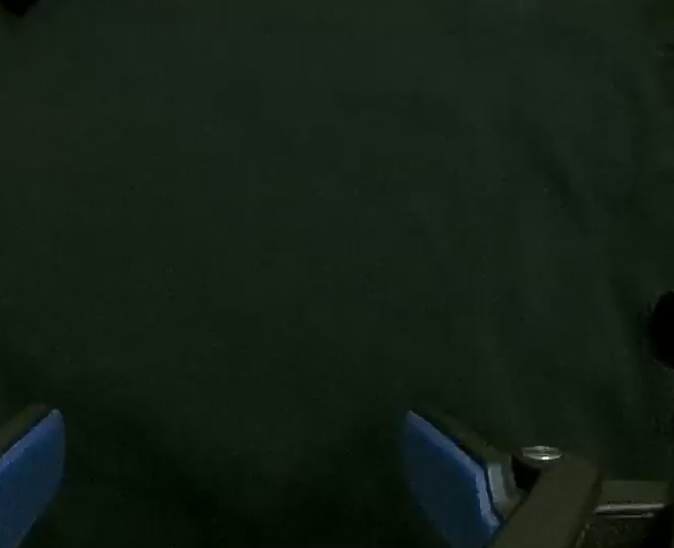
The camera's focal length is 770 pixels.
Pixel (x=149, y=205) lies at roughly 13.8 inches from the camera.
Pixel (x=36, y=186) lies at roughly 13.3 inches from the camera.
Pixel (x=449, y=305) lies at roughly 14.3 inches from the camera.
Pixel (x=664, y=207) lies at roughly 17.5 inches from the camera.
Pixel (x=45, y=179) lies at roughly 13.5 inches from the camera.
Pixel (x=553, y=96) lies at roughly 19.3 inches from the camera.
